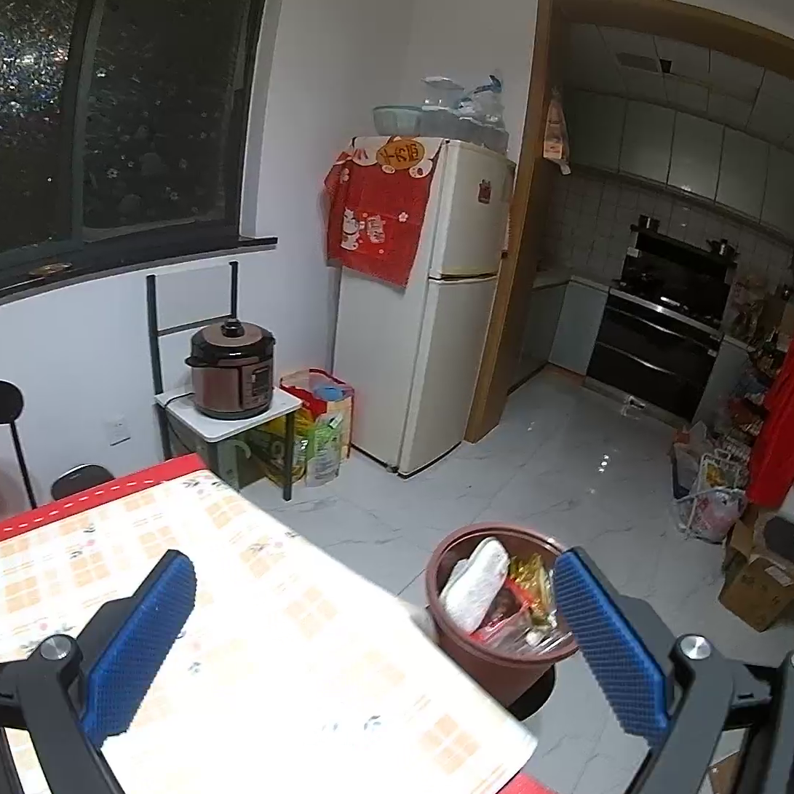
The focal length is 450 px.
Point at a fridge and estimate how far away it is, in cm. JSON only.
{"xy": [410, 346], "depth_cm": 167.2}
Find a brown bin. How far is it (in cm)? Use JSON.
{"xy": [503, 675], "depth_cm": 50.0}
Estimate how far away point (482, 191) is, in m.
1.435
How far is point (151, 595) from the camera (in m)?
0.086
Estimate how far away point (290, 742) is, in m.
0.339
